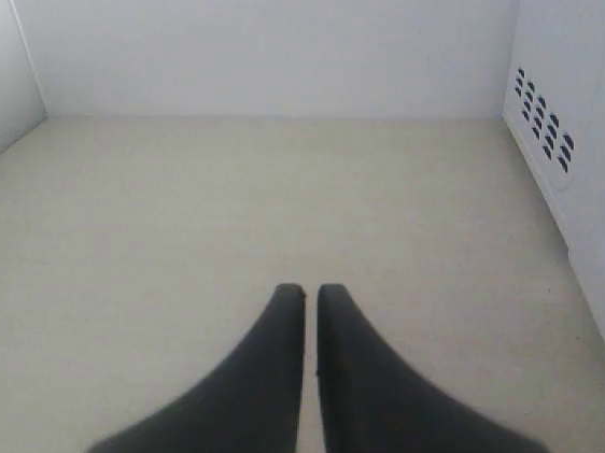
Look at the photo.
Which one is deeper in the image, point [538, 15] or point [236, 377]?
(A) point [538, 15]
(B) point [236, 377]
(A)
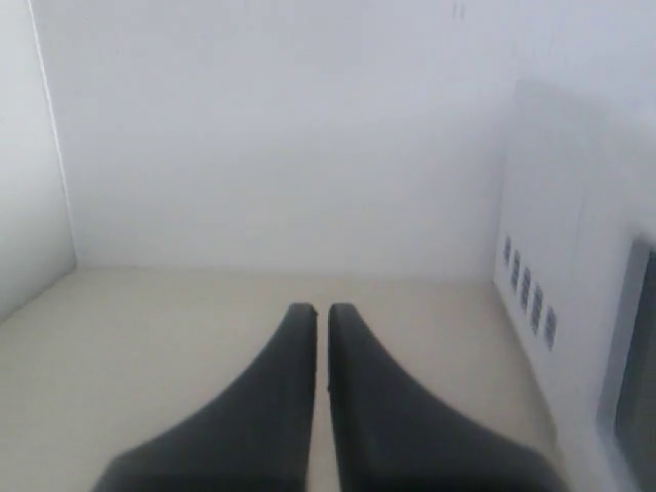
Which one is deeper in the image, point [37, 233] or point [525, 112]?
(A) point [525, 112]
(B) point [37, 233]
(B)
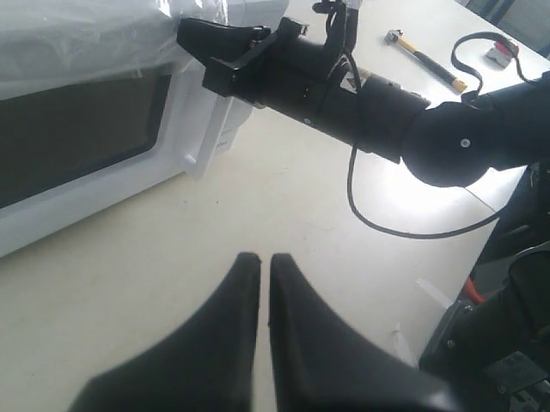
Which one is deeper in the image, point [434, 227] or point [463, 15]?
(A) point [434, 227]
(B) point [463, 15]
(B)
